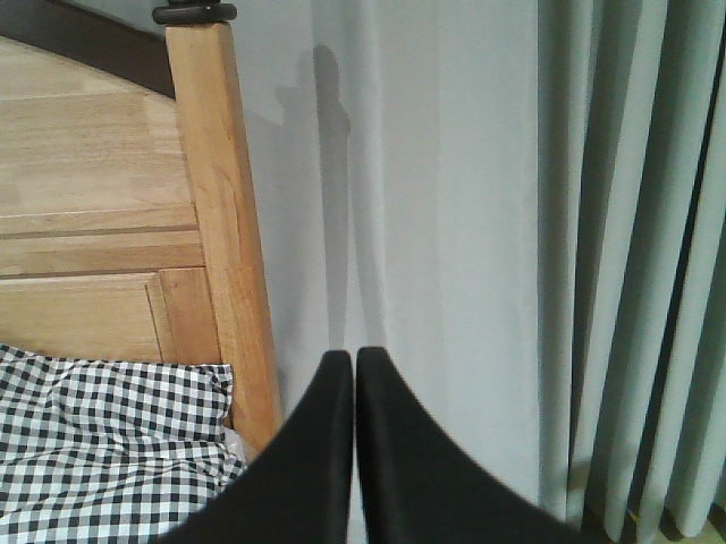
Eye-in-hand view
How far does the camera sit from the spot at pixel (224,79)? 63.7 cm
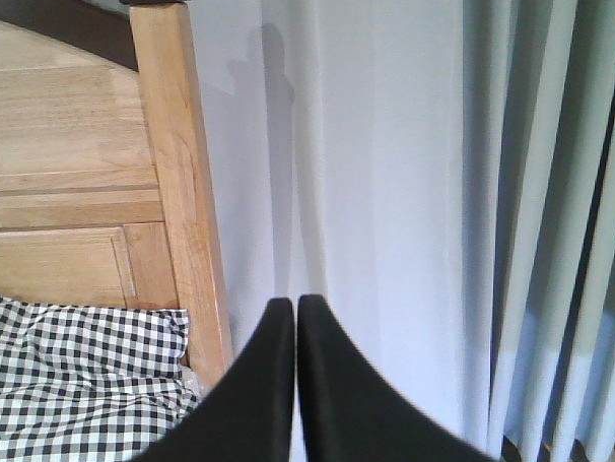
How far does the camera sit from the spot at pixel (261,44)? 75.2 cm
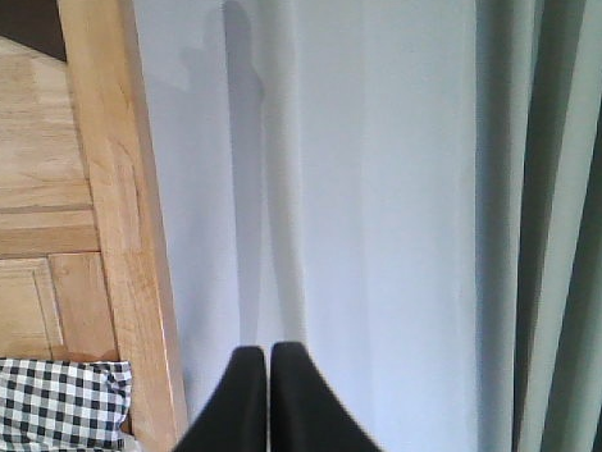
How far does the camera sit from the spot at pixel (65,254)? 72.4 cm
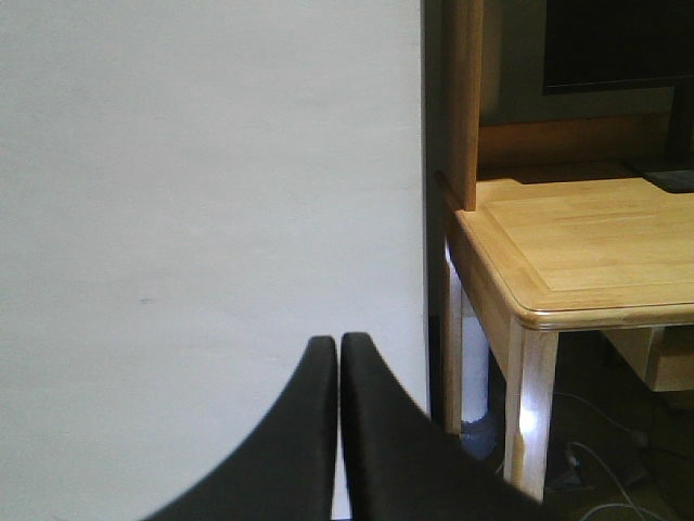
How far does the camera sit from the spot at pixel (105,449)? 100.3 cm
